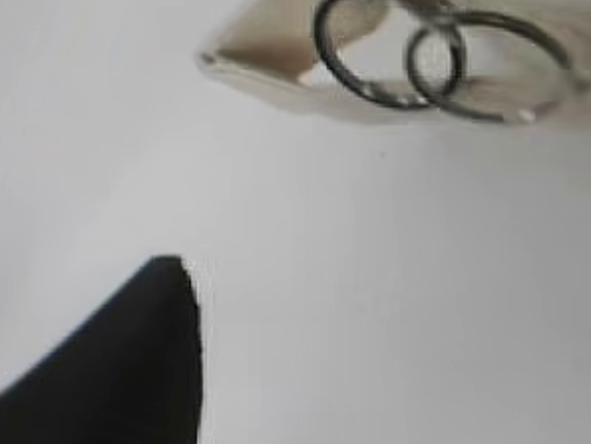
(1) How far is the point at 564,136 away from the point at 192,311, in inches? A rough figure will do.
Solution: My estimate is 4 inches.
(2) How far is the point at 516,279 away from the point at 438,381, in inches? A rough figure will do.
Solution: My estimate is 1 inch.
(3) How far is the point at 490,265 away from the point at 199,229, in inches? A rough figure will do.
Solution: My estimate is 3 inches.
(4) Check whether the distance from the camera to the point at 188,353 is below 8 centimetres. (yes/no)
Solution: No
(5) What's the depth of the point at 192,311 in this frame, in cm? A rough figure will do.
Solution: It's 12 centimetres away.
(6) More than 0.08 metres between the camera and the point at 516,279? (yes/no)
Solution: Yes
